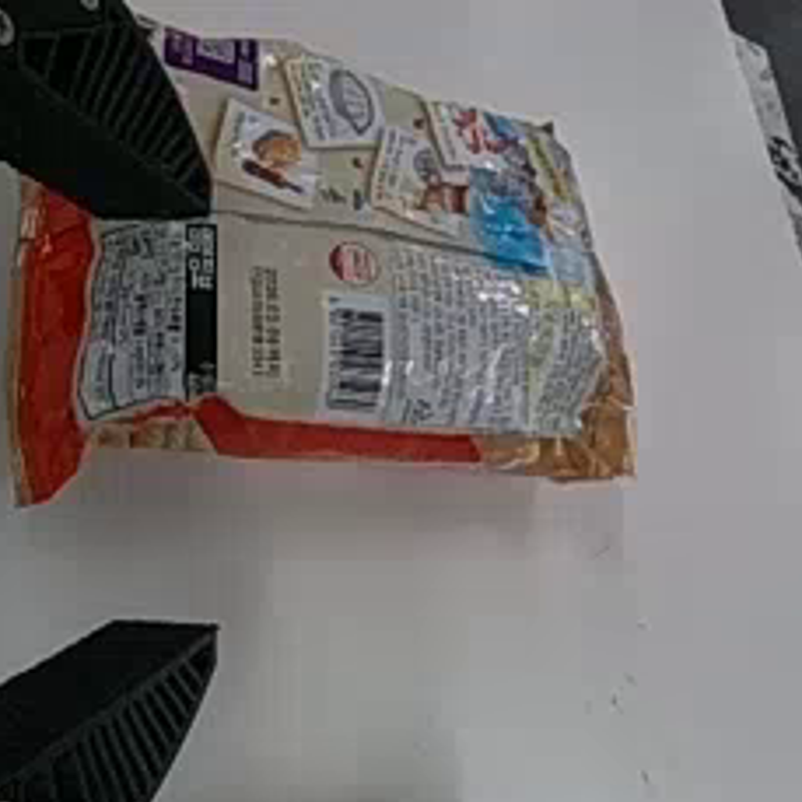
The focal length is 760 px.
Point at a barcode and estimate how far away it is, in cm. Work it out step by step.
Pixel: (355, 323)
Edges: (354, 410), (358, 309)
Span in the image = √((358 − 354)² + (410 − 309)²) = 101 px
Real span ≈ 3.0 cm
Depth = focal length × real span ÷ span in the image = 760 × 3.0 ÷ 101 = 22.6 cm
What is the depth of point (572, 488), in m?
0.33
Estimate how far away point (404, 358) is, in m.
0.24
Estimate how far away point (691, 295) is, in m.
0.42
